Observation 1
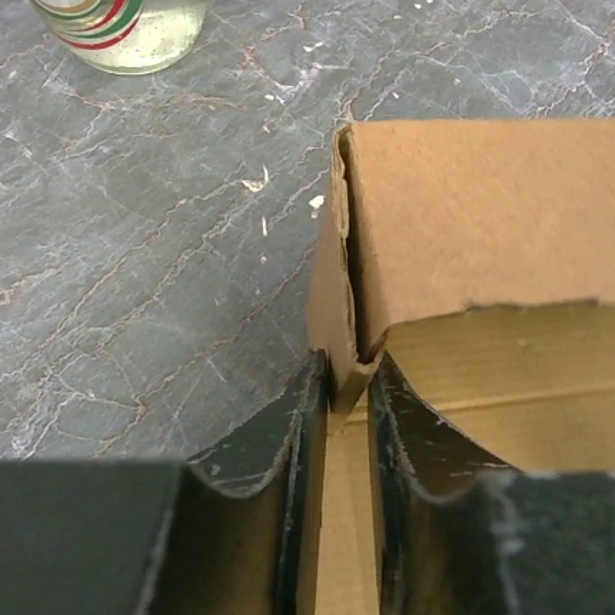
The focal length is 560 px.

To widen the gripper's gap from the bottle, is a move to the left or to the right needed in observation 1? Right
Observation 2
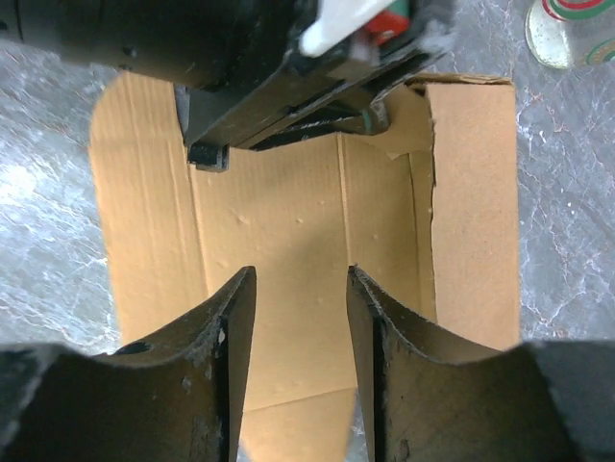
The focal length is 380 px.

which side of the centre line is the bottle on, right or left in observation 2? Right
